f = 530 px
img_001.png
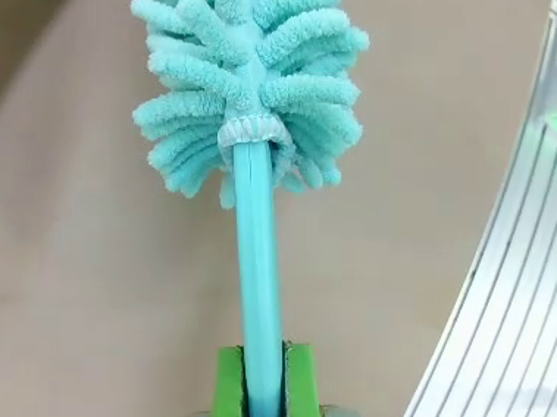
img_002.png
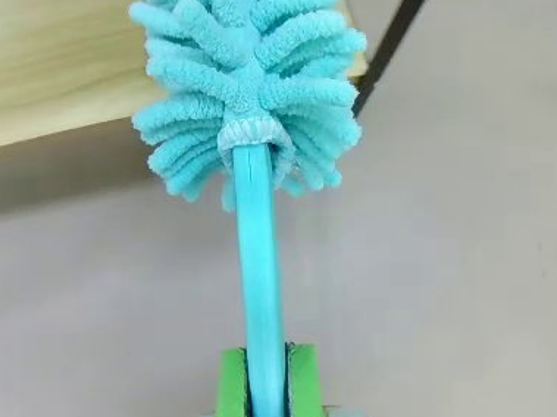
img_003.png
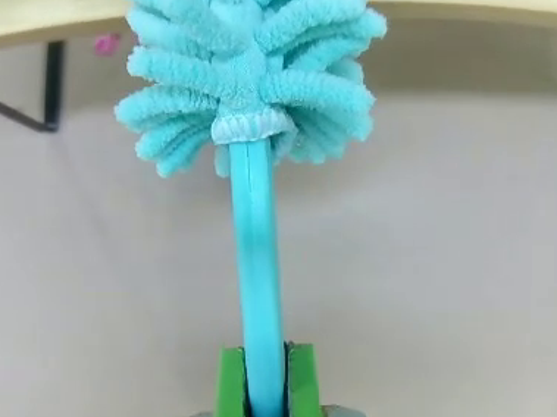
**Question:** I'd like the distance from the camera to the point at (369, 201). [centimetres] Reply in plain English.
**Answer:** It's 33.6 cm away.

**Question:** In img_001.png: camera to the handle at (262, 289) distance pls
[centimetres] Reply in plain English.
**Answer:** I'd say 12.7 cm.

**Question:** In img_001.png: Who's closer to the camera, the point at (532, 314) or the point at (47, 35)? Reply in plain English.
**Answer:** Should be the point at (47, 35).

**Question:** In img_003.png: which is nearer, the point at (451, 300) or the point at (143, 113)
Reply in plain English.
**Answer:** Pretty sure it's the point at (143, 113).

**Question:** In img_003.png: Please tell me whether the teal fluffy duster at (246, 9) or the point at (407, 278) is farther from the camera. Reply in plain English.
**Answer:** The point at (407, 278) is more distant.

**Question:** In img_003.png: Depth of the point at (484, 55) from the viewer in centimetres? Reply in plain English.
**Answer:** It's 34.4 cm away.

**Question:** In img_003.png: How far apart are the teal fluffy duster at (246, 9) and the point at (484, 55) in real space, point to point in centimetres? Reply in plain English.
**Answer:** I get 27.1 cm.

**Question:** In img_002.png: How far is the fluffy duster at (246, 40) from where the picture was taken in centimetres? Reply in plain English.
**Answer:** The fluffy duster at (246, 40) sits about 12.6 cm away.

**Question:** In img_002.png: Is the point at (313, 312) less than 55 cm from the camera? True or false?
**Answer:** true

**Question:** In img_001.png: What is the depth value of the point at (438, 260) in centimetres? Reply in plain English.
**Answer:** About 42.5 cm from the camera.

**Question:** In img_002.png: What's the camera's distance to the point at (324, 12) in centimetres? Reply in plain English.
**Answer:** It's 12.7 cm away.

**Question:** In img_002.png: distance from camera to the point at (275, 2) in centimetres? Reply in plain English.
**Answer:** About 12.7 cm.

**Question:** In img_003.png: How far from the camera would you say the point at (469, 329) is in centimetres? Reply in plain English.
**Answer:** Approximately 32.5 cm.

